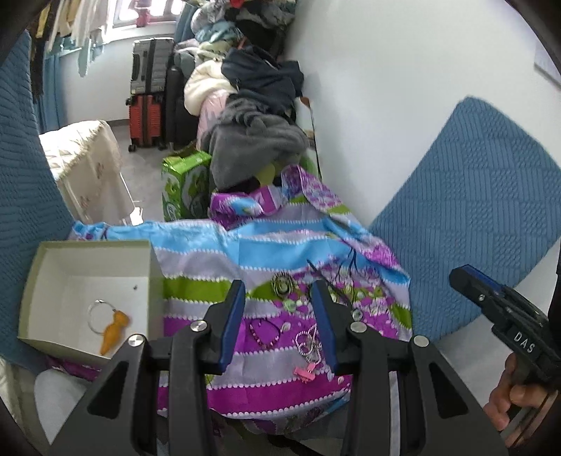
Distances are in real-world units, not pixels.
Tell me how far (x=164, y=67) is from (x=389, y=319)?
5.418 feet

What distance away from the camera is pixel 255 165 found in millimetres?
655

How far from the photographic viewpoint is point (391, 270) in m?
0.482

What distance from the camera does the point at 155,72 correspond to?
0.924m

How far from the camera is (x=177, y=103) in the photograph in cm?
107.0

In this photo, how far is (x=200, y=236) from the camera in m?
0.425

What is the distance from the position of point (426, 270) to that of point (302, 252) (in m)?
0.288

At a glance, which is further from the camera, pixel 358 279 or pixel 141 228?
pixel 358 279

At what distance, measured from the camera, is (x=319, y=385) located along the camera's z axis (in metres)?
0.289

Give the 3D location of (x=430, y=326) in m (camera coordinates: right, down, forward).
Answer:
(0.325, 0.203, 0.343)

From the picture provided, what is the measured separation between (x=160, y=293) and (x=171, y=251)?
10.9cm

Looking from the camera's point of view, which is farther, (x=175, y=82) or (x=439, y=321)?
(x=175, y=82)

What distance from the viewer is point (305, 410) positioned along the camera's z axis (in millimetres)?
256

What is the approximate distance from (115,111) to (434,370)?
2.466 meters

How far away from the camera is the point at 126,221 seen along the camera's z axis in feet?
2.514

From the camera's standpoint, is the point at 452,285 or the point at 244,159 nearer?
the point at 452,285

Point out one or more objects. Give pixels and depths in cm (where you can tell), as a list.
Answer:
- open white box (39,267)
- round striped brooch (282,284): 41.1 cm
- cream covered stand (84,168)
- green box (182,186): 72.2 cm
- orange pendant (111,330): 23.8 cm
- beaded bracelet (265,332)

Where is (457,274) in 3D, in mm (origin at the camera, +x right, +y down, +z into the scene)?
(150, 36, 132)
